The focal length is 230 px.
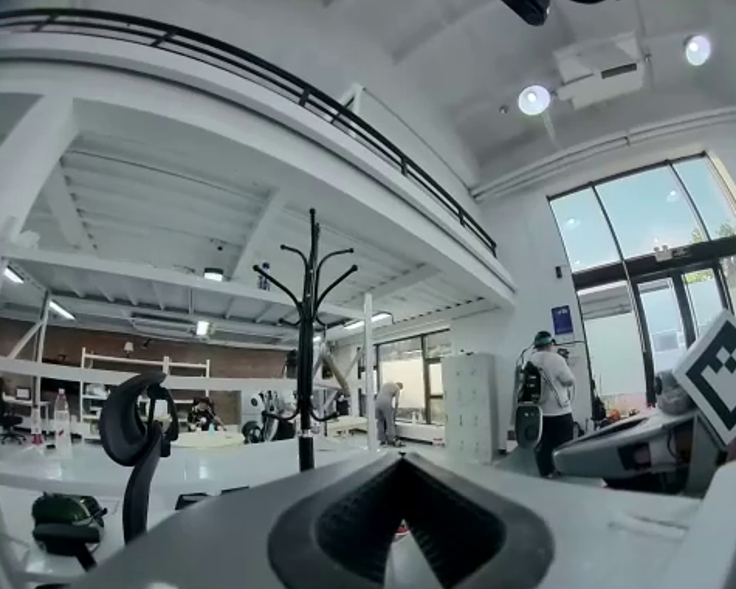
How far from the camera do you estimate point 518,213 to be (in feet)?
12.48

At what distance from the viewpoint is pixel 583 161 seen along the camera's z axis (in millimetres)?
3077

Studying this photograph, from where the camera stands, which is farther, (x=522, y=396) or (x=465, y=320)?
(x=465, y=320)

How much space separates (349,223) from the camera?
7.210 feet

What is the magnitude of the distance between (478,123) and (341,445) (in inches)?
196.95

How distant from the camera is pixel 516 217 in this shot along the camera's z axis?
149.86 inches

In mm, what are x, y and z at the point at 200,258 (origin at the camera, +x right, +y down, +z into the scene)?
(-1952, -477, 2512)

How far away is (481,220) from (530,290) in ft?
5.56

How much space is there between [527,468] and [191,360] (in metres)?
5.64

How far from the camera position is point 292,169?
51.37 inches

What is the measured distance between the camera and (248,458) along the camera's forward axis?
1002 millimetres

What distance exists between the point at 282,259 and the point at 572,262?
14.277 ft

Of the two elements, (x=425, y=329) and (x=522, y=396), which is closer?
(x=522, y=396)

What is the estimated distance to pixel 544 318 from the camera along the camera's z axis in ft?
10.08

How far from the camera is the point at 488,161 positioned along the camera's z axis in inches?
164.28

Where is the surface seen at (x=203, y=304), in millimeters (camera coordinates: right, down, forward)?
(-902, 29, 1176)

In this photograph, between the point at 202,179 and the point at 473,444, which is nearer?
the point at 202,179

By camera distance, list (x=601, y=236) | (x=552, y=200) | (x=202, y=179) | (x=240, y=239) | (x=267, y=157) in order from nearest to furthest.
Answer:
(x=267, y=157) < (x=202, y=179) < (x=240, y=239) < (x=601, y=236) < (x=552, y=200)

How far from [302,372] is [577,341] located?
3807 mm

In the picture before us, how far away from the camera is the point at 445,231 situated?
2.27m

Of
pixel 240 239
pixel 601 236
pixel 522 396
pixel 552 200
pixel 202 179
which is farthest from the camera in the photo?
pixel 552 200

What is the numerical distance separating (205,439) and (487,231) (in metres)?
5.40

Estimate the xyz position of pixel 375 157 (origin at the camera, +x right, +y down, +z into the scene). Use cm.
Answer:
(3.9, -102.0, 166.0)
